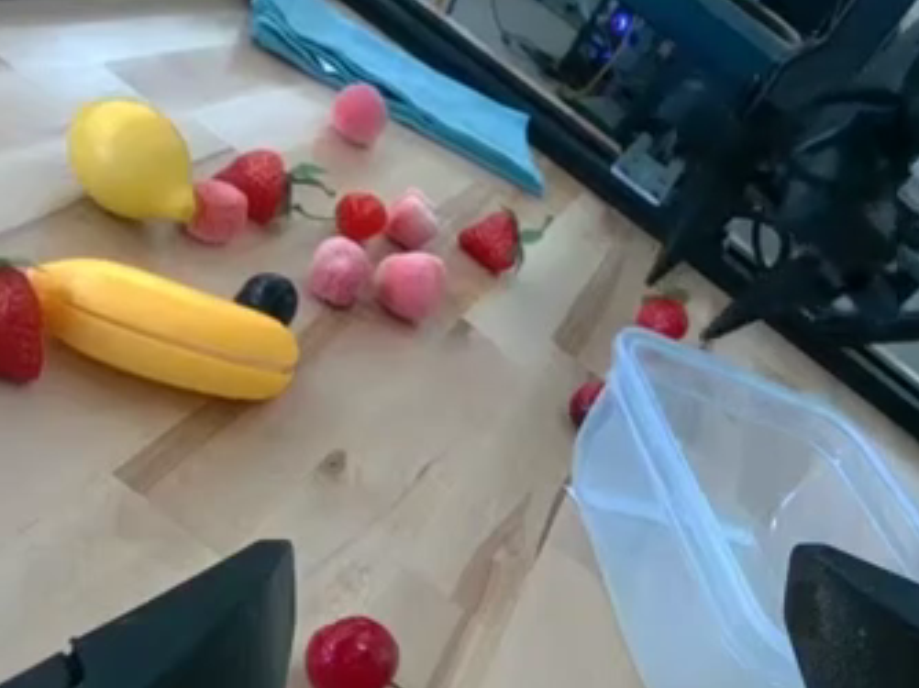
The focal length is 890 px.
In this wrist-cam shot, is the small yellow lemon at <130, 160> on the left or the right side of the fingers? Left.
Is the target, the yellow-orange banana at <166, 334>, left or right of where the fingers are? Left.
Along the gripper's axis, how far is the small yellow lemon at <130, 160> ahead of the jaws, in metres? 0.325 metres.
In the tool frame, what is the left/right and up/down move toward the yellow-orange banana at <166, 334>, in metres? 0.123 metres to the left, then 0.027 metres down.
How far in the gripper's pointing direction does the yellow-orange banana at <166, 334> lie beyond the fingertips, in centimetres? 23.0 centimetres.
